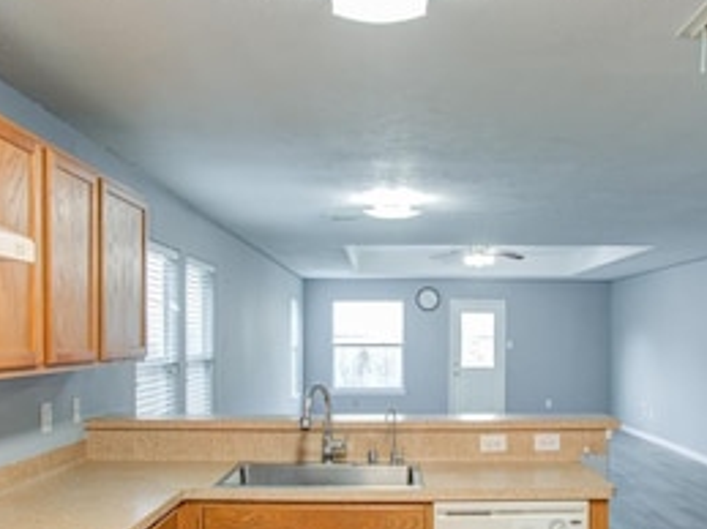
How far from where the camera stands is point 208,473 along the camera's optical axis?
3266mm

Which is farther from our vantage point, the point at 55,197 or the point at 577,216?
the point at 577,216

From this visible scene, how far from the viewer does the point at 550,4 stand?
2192 millimetres

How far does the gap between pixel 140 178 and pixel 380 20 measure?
2619 millimetres

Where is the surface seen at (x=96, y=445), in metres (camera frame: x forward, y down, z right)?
(3.50, 0.86, -1.18)

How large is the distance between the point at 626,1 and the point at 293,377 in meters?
8.46

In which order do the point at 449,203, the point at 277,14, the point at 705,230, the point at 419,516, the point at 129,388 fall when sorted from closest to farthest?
the point at 277,14, the point at 419,516, the point at 129,388, the point at 449,203, the point at 705,230

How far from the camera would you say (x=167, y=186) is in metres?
4.76

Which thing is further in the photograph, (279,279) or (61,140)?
(279,279)

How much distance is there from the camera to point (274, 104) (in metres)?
3.10

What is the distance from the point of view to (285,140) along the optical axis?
3634mm

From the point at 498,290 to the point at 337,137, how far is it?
853 cm

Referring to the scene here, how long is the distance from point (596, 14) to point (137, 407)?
323 cm

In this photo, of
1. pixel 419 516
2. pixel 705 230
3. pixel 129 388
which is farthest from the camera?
pixel 705 230

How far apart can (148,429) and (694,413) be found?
23.3ft

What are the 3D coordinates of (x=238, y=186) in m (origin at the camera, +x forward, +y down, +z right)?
(4.73, -0.44, -0.68)

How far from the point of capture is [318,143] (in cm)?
368

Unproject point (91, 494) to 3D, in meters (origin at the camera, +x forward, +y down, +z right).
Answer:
(2.77, 0.86, -0.97)

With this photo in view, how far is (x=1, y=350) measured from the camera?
221cm

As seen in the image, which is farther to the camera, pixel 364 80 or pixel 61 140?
pixel 61 140

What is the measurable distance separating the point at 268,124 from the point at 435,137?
76 centimetres

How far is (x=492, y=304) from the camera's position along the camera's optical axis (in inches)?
460

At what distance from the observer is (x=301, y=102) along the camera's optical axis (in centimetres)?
307
